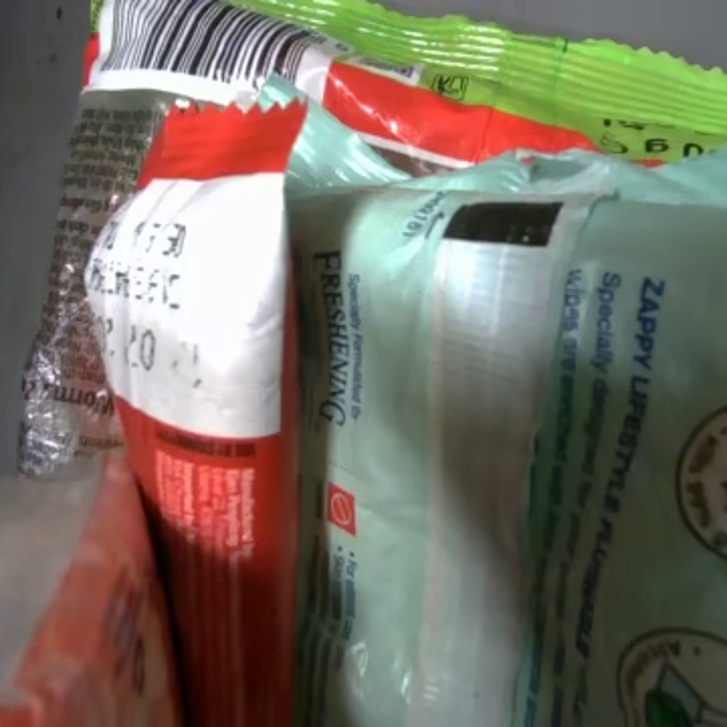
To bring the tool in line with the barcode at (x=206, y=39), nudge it left.
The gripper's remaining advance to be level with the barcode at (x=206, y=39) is 0.036 metres.
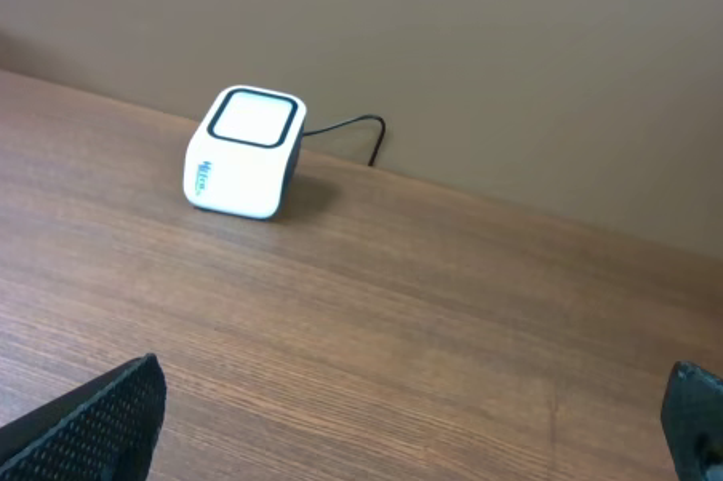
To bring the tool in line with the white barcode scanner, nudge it left.
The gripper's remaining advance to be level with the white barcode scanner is 0.377 metres.
